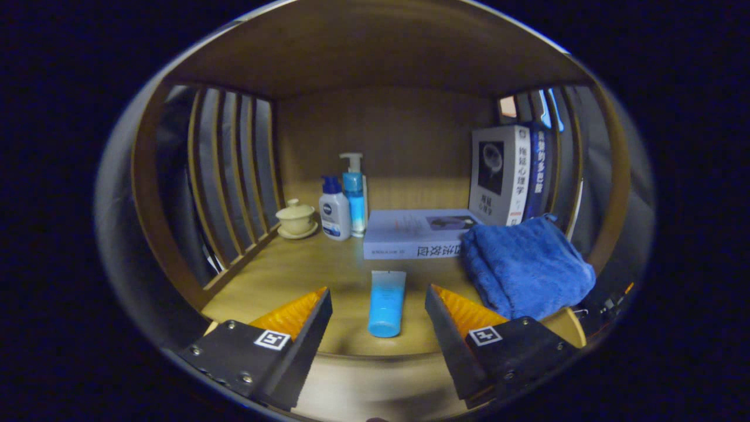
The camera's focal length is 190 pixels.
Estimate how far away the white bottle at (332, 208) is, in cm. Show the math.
Actual size ≈ 5.6 cm
Edge pixels: (319, 210), (349, 207)
Apparent size = √((349 − 319)² + (210 − 207)²) = 30 px
Distance from the camera = focal length × actual size ÷ apparent size = 190 × 5.6 ÷ 30 = 35.5 cm
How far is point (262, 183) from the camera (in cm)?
34.9
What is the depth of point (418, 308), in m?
0.197
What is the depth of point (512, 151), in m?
0.229
